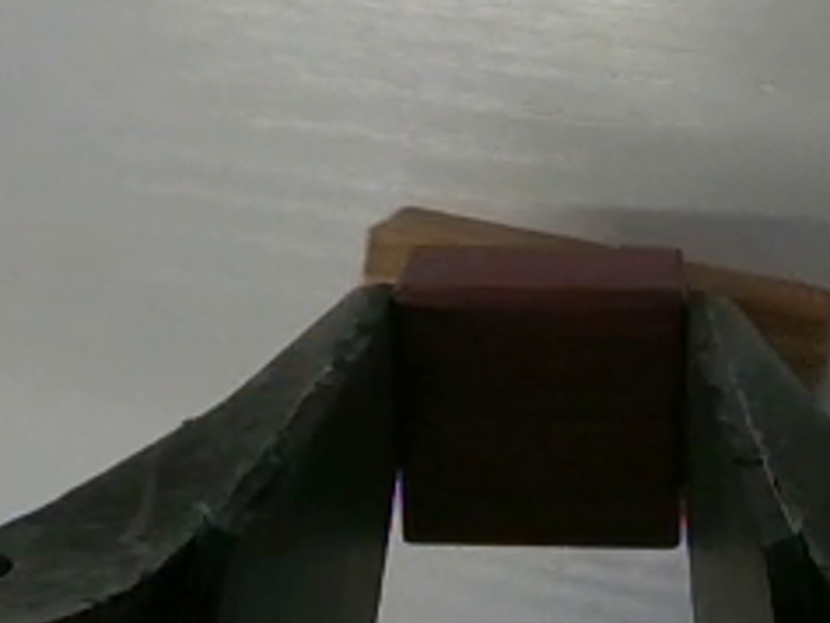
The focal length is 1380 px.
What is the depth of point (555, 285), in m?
0.15
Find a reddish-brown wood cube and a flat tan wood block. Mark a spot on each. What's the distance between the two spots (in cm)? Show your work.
Reddish-brown wood cube: pixel (537, 407), depth ~ 14.9 cm
Flat tan wood block: pixel (793, 309), depth ~ 17.8 cm
Offset across the image ~ 3.3 cm
Depth offset = 17.8 - 14.9 = 2.9 cm
Total distance = sqrt(offset across the image**2 + depth offset**2) = sqrt(3.3**2 + 2.9**2) = 4.4 cm
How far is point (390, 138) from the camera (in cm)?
18.7
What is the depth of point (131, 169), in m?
0.19
